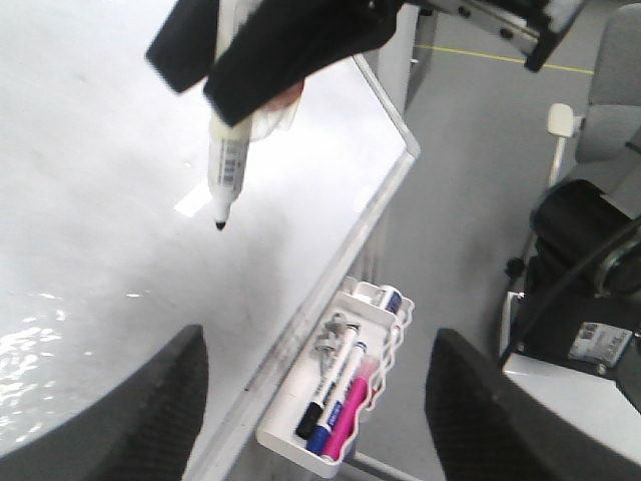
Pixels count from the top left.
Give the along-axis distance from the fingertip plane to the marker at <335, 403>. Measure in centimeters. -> 30.1 centimeters.
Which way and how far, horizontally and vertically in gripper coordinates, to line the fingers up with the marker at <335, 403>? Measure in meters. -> 0.018 meters to the right, 0.272 meters down.
